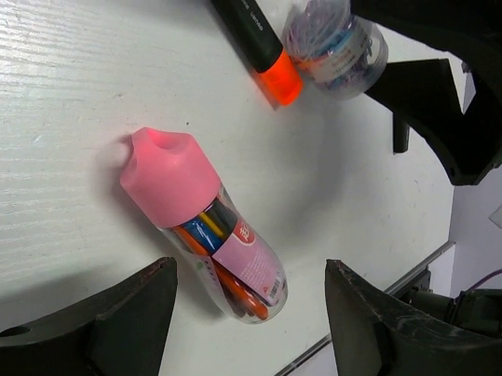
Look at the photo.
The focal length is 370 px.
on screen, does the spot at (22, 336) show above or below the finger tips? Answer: below
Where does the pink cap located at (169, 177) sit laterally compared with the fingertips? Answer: 1.4 inches to the left
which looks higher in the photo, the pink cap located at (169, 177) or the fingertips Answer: the pink cap located at (169, 177)
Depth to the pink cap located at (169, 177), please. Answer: 6.5 inches
